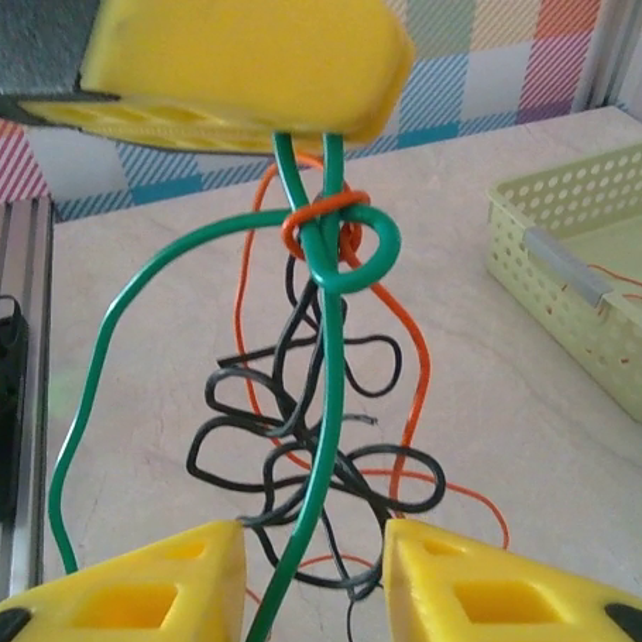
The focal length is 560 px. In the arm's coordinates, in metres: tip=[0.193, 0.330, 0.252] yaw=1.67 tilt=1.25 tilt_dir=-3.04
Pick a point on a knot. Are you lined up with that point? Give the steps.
Knot: pixel (333, 226)
Going straight down, the gripper lands at: (314, 549)
Offset right in the image ≈ 0.004 m
Offset up in the image ≈ 0.032 m
Image right, in the arm's axes = (cos(yaw), sin(yaw)) = (cos(1.67), sin(1.67)) = (-0.099, 0.995)
Image up, in the arm's axes = (-sin(yaw), cos(yaw)) = (-0.995, -0.099)
Move = offset right · image right + offset up · image up = 0.004 · (-0.099, 0.995) + 0.032 · (-0.995, -0.099) = (-0.032, 0.001) m
New position = tip + move = (0.193, 0.330) + (-0.032, 0.001) = (0.161, 0.331) m
Distance to move = √((-0.032)² + 0.001²) = 0.032 m
Lined up (within 0.02 m)? 0.032 ≥ 0.02, so no
